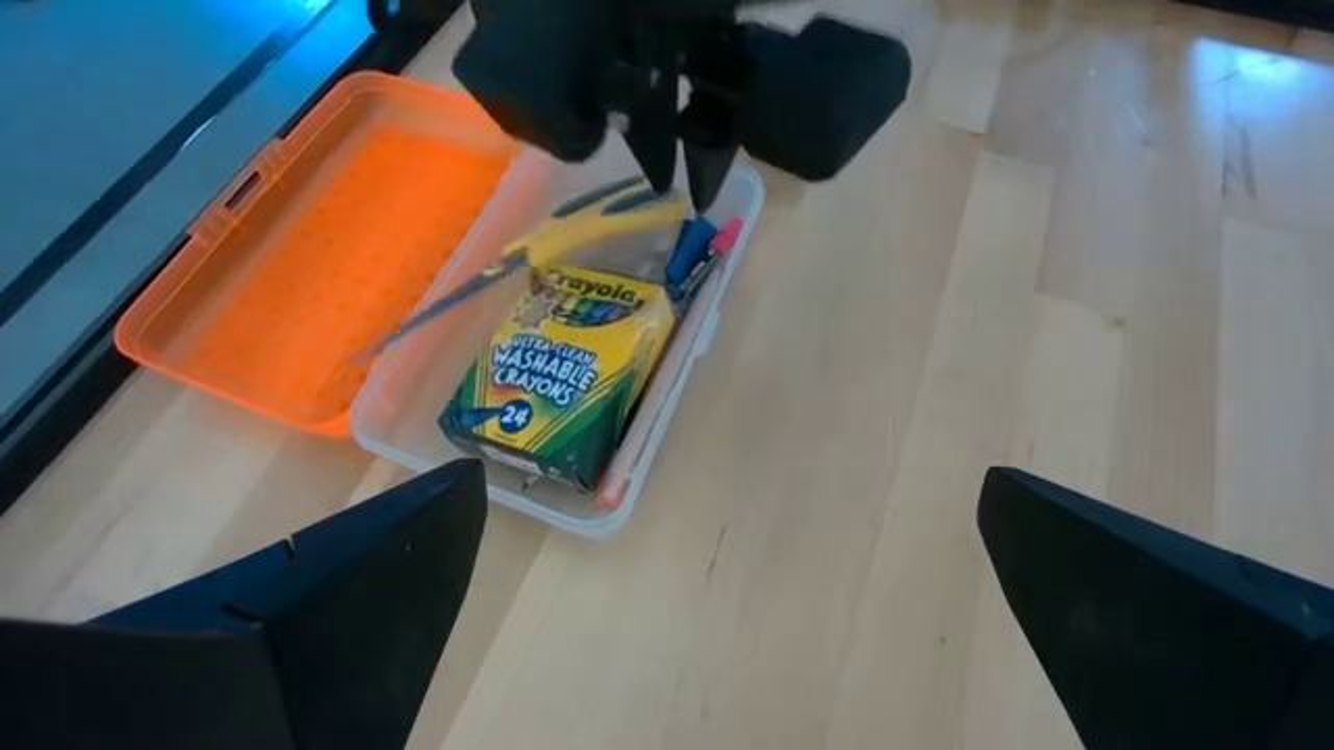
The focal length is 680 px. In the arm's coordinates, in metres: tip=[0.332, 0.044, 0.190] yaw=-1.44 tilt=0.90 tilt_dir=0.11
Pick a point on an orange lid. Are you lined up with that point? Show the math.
Orange lid: at (282, 259)
Going straight down, the gripper lands at: (691, 682)
Gap right in the image ≈ -0.230 m
Gap up in the image ≈ 0.222 m
Image right, in the arm's axes = (cos(yaw), sin(yaw)) = (cos(-1.44), sin(-1.44)) = (0.130, -0.991)
Image up, in the arm's axes = (-sin(yaw), cos(yaw)) = (0.991, 0.130)
Move = gap right × image right + gap up × image up = -0.230 × (0.130, -0.991) + 0.222 × (0.991, 0.130) = (0.190, 0.257) m
Goal = tip + move = (0.332, 0.044) + (0.190, 0.257) = (0.522, 0.301) m
Length of the move = √(0.190² + 0.257²) = 0.320 m
Lined up (within 0.02 m)? 0.320 ≥ 0.02, so no
